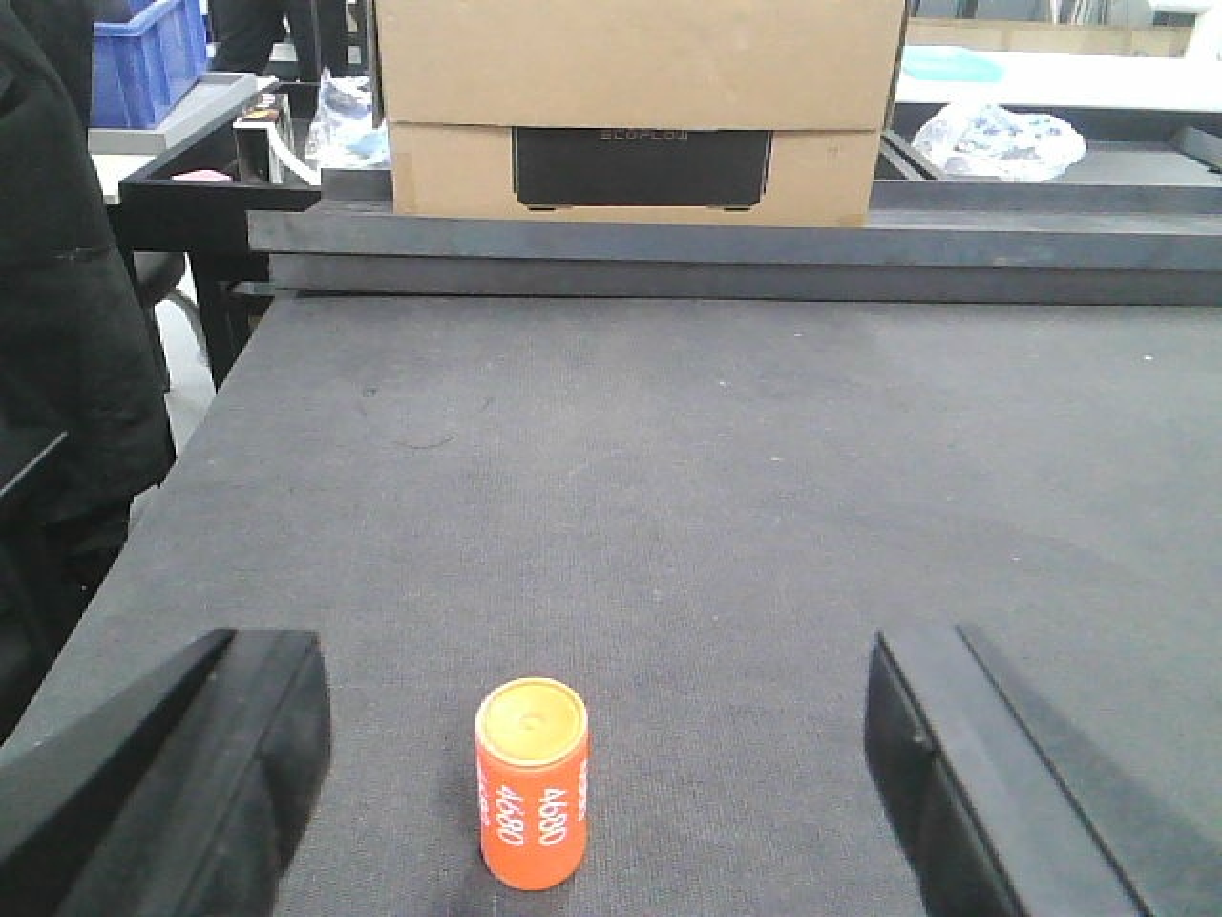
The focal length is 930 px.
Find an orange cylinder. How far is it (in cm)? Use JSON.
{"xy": [531, 726], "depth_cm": 37.3}
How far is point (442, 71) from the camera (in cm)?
80.1
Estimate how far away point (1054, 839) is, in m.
0.073
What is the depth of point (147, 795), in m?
0.080
